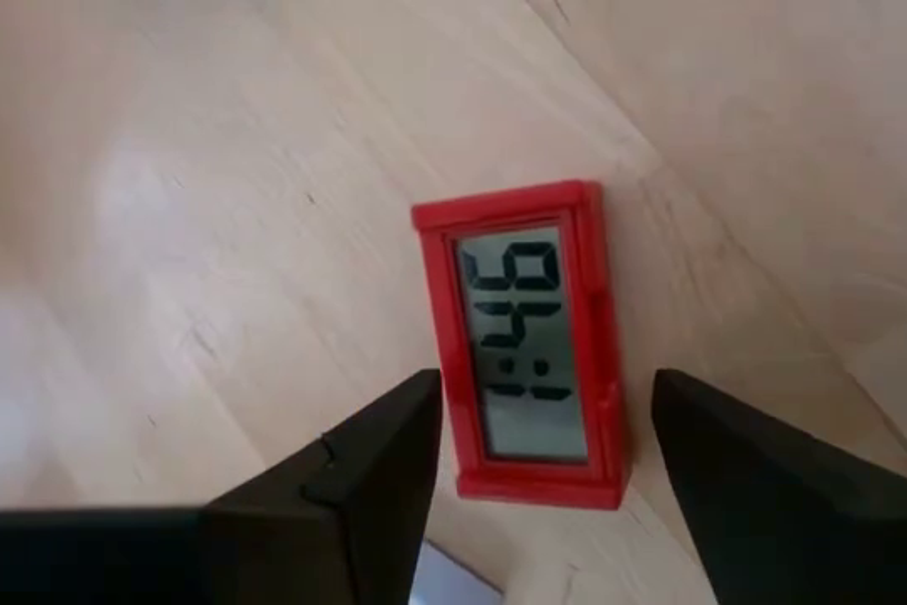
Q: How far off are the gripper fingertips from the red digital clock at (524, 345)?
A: 0.5 inches.
